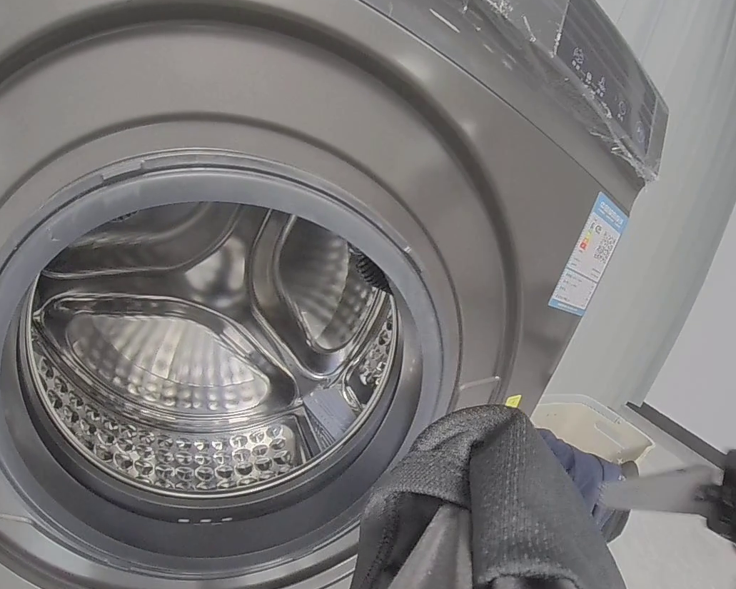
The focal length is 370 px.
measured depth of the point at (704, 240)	1.5 meters
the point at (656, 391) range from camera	1.8 meters
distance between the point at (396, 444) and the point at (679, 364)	2.3 meters
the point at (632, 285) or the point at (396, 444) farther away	the point at (632, 285)
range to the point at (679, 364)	1.7 meters
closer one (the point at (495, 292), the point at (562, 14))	the point at (562, 14)
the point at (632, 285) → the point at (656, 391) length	1.1 meters
